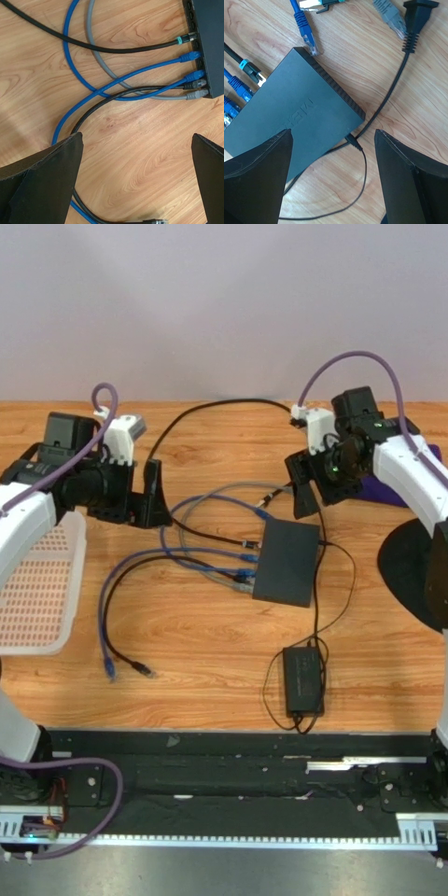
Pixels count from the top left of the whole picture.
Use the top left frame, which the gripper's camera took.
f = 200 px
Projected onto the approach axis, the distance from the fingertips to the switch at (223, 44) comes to 0.206m.
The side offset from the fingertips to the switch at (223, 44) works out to 0.134m to the right.
